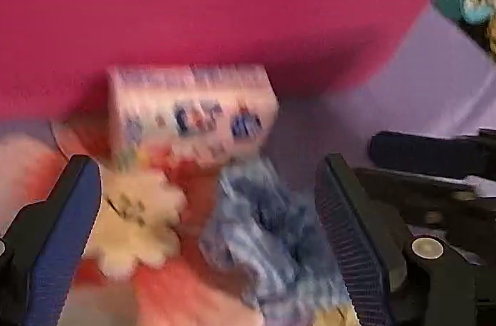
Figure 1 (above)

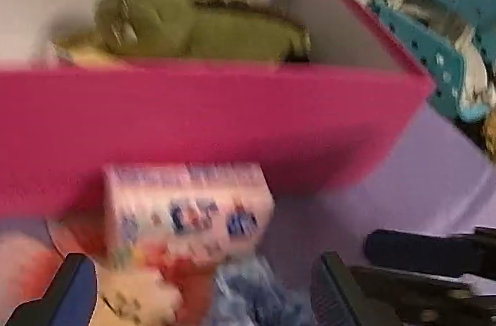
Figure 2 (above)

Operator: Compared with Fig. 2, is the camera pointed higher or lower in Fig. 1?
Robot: lower
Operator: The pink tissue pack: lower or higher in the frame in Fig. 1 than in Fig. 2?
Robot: higher
